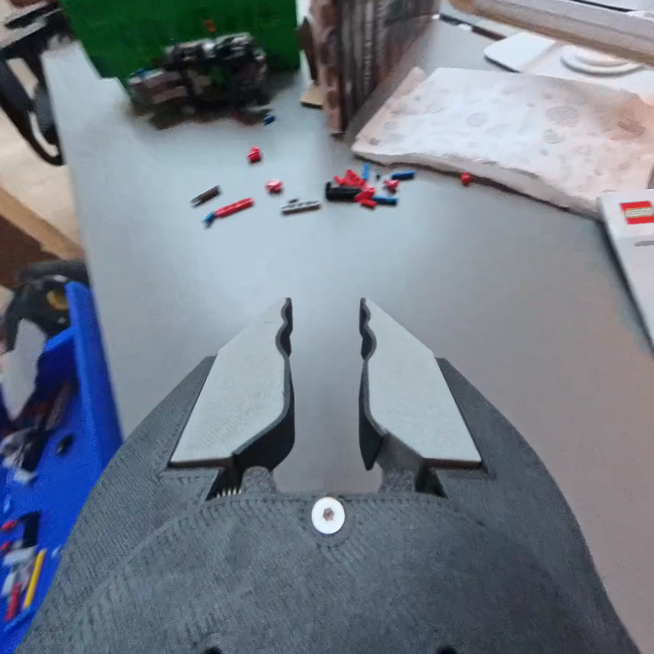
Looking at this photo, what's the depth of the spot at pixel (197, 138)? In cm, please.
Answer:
approximately 34.5 cm
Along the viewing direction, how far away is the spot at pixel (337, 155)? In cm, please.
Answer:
approximately 30.2 cm
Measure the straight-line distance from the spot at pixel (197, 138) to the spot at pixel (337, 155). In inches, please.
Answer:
approximately 7.3 in
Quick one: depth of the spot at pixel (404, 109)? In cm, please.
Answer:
approximately 30.3 cm
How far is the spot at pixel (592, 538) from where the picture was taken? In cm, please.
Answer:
approximately 13.7 cm
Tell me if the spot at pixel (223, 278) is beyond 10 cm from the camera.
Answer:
yes
